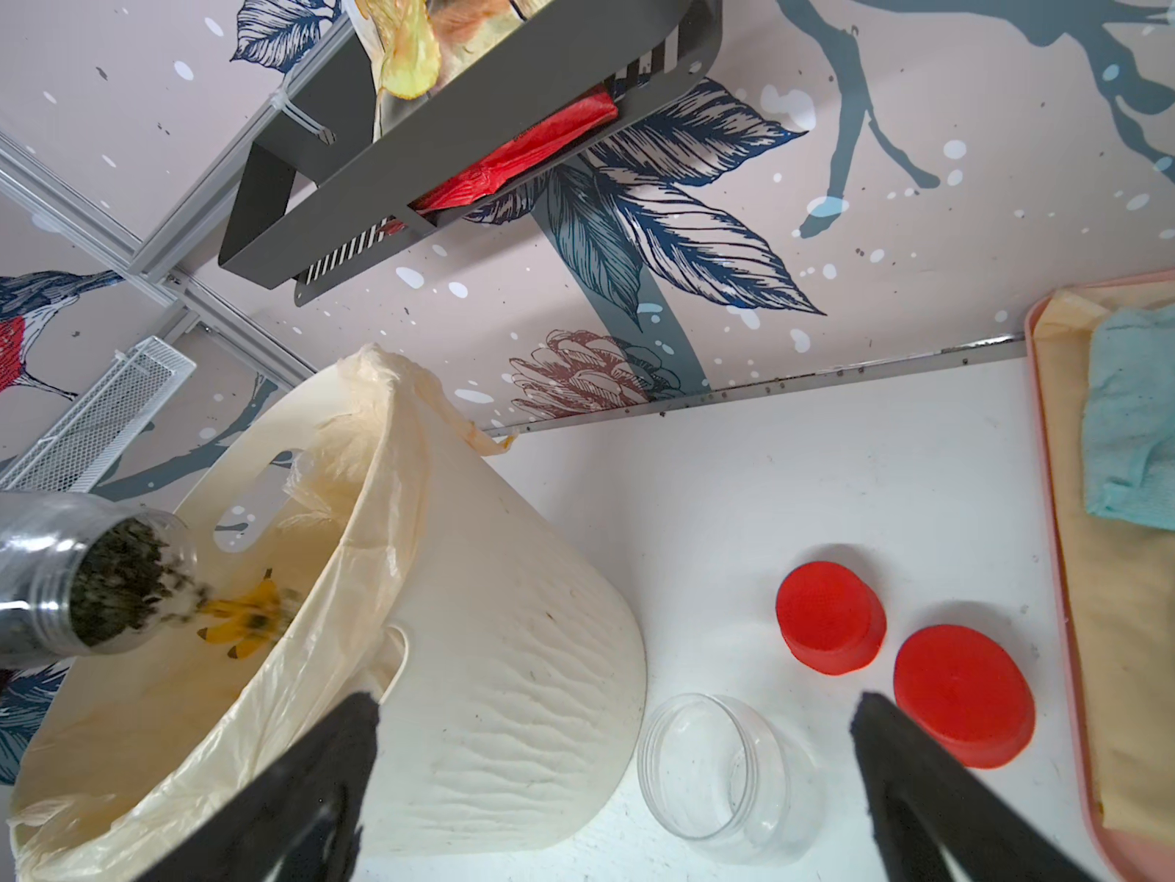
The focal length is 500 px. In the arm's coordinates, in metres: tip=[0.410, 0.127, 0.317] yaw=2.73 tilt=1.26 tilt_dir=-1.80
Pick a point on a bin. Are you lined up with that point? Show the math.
Bin: pixel (512, 650)
Going straight down, the gripper lands at: (864, 867)
Offset right in the image ≈ -0.137 m
Offset up in the image ≈ 0.081 m
Image right, in the arm's axes = (cos(yaw), sin(yaw)) = (cos(2.73), sin(2.73)) = (-0.916, 0.400)
Image up, in the arm's axes = (-sin(yaw), cos(yaw)) = (-0.400, -0.916)
Move = offset right · image right + offset up · image up = -0.137 · (-0.916, 0.400) + 0.081 · (-0.400, -0.916) = (0.093, -0.129) m
Target = tip + move = (0.410, 0.127) + (0.093, -0.129) = (0.503, -0.002) m
Distance to move = √(0.093² + (-0.129)²) = 0.159 m
Lined up (within 0.02 m)? 0.159 ≥ 0.02, so no
